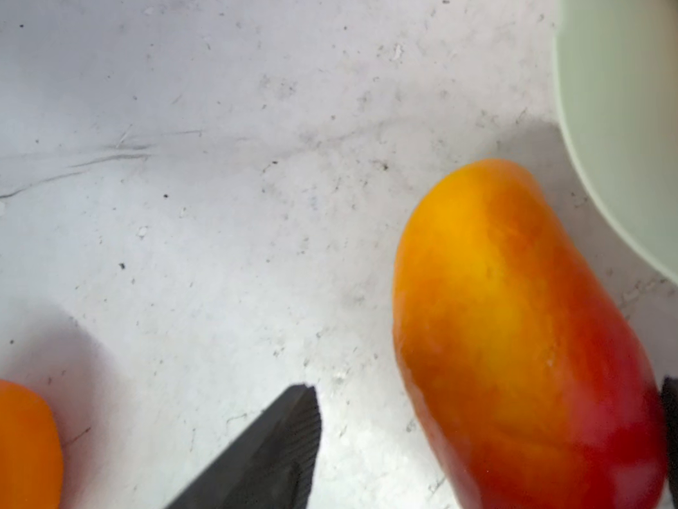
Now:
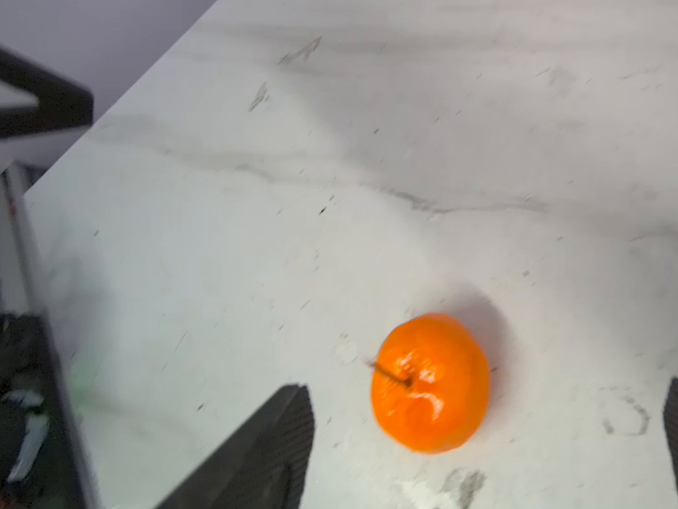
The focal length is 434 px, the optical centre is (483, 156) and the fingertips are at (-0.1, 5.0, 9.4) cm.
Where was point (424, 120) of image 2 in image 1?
out of view
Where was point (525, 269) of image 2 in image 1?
[122, 258]
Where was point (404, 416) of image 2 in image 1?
out of view
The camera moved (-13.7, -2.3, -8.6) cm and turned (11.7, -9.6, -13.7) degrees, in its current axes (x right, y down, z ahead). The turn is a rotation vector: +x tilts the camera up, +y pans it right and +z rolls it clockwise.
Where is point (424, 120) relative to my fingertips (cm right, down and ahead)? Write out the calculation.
Same point in image 1: out of view, so can't triangulate
Depth by eye ≈ 32.7 cm
Right of the camera = (x − centre x) × depth / focal length = (424 − 483) × 32.7 / 434 = -4.4 cm
Down from the camera = (y − centre y) × depth / focal length = (120 − 156) × 32.7 / 434 = -2.7 cm
From the fingertips = (right, down, depth) − fingertips = (-4.4, -2.7, 32.7) − (-0.1, 5.0, 9.4) = (-4.3, -7.7, 23.3) cm
Between the fingers? no
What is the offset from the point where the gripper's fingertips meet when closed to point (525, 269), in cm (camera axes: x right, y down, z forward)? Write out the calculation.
Same point in image 1: (122, 258)
Lens distortion: small
Without the rotation = (122, 258) rotated by (-11.7, 9.6, 13.7) degrees = (195, 262)
Shift in x = 195 − 525 = -330 px
Pixels from centre = 195 − 483 = -288 px
Depth = (focal length × move right − pixels from centre × move ahead) / shift = (434 × (-13.7) − (-288) × (-8.6)) / (-330) = (-5945.8 − 2476.8) / (-330) = -8422.6 / (-330) = 25.5 cm
Right of the camera ≈ 2.5 cm
Down from the camera ≈ 6.2 cm
From the fingertips = (right, down, depth) − fingertips = (2.5, 6.2, 25.5) − (-0.1, 5.0, 9.4) = (2.6, 1.2, 16.1) cm
Between the fingers? no
